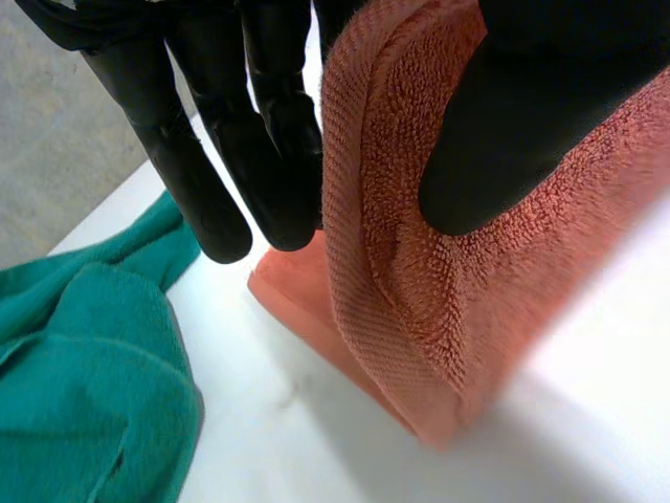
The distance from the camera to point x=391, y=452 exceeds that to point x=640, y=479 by 43 mm.
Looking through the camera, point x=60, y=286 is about 358 mm away.
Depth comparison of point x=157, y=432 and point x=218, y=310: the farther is point x=218, y=310.
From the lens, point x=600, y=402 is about 161 mm away.
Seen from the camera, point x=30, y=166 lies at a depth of 594 mm.
